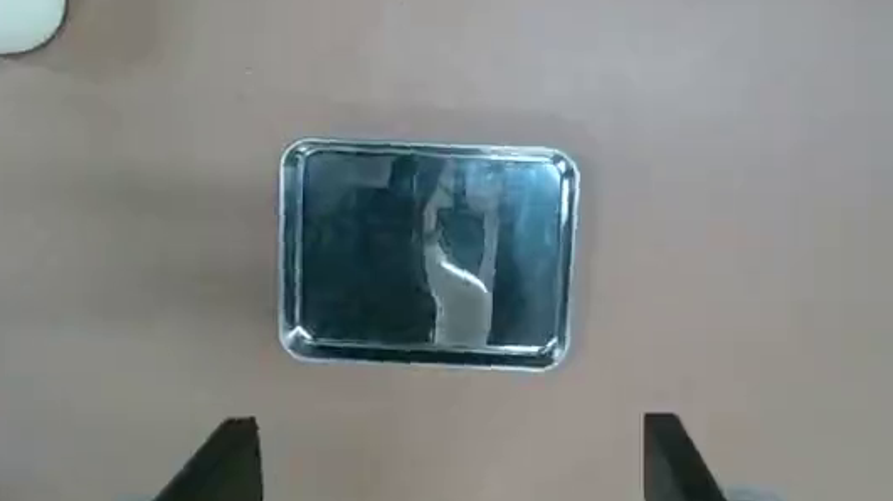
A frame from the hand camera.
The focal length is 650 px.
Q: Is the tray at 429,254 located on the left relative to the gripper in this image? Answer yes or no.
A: Yes
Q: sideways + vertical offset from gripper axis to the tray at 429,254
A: Go 51 mm to the left and 54 mm down.
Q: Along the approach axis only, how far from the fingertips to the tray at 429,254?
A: The tray at 429,254 is 434 mm ahead.
